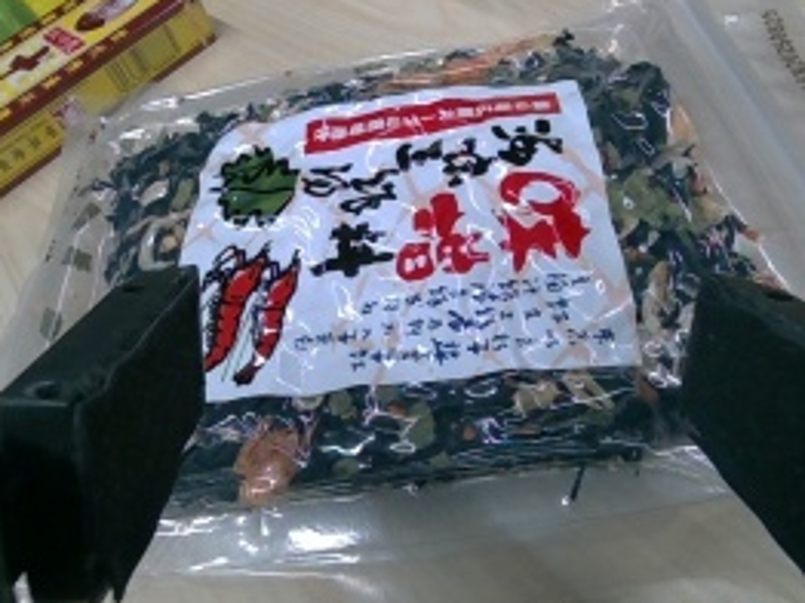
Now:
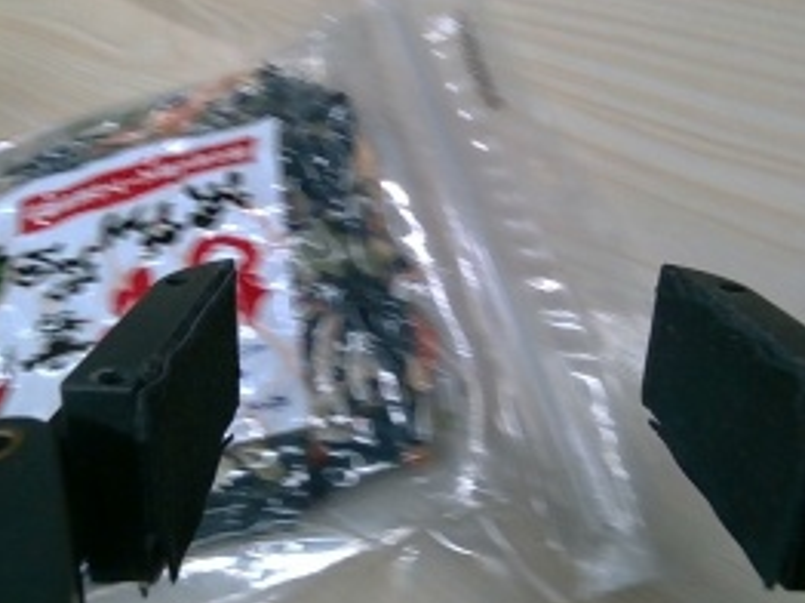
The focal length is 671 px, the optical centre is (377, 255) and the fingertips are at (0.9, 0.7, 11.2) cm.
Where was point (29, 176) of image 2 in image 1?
[314, 103]
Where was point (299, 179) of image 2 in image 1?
[610, 136]
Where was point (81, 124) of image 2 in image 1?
[366, 66]
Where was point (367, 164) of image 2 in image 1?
[687, 130]
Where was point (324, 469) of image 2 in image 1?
[658, 406]
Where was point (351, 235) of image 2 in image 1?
[673, 191]
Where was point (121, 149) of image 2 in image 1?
[412, 90]
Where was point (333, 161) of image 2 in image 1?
[648, 123]
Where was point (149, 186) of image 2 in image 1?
[445, 123]
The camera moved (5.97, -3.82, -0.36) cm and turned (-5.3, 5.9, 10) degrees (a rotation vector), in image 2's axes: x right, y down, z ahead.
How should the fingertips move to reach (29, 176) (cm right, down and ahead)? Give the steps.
In image 1: (314, 103)
Lens distortion: small
Corrected for the turn = (314, 103) rotated by (5.3, -5.9, -10) degrees = (209, 53)
Parallax in x = 209 - 29 = 180 px
Pixels from centre = 209 - 377 = -168 px
Depth = (focal length × move right - pixels from centre × move ahead) / parallax = (671 × 5.97 - (-168) × (-0.36)) / 180 = (4005.87 - 60.48) / 180 = 3945.39 / 180 = 21.9 cm
Right of the camera = (x - centre x) × depth / focal length = (29 - 377) × 21.9 / 671 = -11.4 cm
Down from the camera = (y - centre y) × depth / focal length = (176 - 255) × 21.9 / 671 = -2.6 cm
From the fingertips = (right, down, depth) - fingertips = (-11.4, -2.6, 21.9) - (0.9, 0.7, 11.2) = (-12.3, -3.3, 10.7) cm
If I closed now, would that point be between the fingertips? no
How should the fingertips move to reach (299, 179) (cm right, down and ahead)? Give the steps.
In image 1: (610, 136)
Lens distortion: small
Corrected for the turn = (610, 136) rotated by (5.3, -5.9, -10) degrees = (511, 42)
Parallax in x = 511 - 299 = 212 px
Pixels from centre = 511 - 377 = 134 px
Depth = (focal length × move right - pixels from centre × move ahead) / parallax = (671 × 5.97 - 134 × (-0.36)) / 212 = (4005.87 - (-48.24)) / 212 = 4054.11 / 212 = 19.1 cm
Right of the camera = (x - centre x) × depth / focal length = (299 - 377) × 19.1 / 671 = -2.2 cm
Down from the camera = (y - centre y) × depth / focal length = (179 - 255) × 19.1 / 671 = -2.2 cm
From the fingertips = (right, down, depth) - fingertips = (-2.2, -2.2, 19.1) - (0.9, 0.7, 11.2) = (-3.1, -2.9, 7.9) cm
If I closed now, would that point be between the fingertips? no
